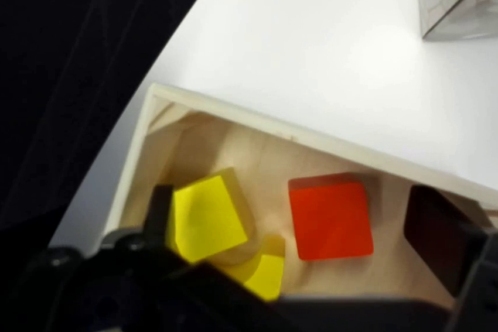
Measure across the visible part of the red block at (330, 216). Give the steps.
Physical span ~ 2.9 cm
Edges: (292, 220), (369, 213)
Span in pixels = sqrt((369 - 292)**2 + (220 - 213)**2) = 77 px
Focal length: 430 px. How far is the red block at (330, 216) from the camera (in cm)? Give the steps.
Distance = focal length * physical span / span in pixels = 430 * 2.9 / 77 = 16.2 cm
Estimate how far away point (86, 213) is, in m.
0.223
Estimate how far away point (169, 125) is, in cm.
14.8
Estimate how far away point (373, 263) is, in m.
0.193
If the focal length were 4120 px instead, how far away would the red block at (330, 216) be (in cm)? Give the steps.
Distance = focal length * physical span / span in pixels = 4120 * 2.9 / 77 = 155.2 cm
